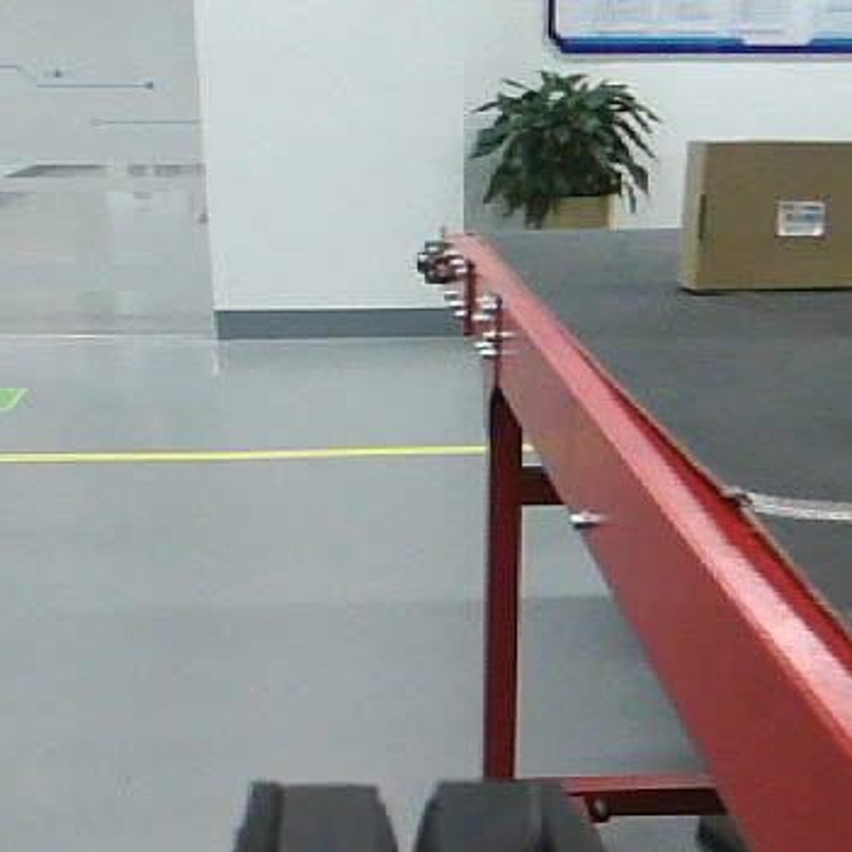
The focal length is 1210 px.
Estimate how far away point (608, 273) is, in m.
1.450
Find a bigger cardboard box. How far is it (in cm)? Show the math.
Location: (785, 217)
Endpoints: (797, 142), (797, 287)
Size in pixels = 287 − 142 = 145 px
Real size ≈ 15.2 cm
Depth = focal length × real size / size in pixels = 1210 × 15.2 / 145 = 126.8 cm
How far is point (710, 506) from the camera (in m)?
0.710
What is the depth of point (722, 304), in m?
1.263
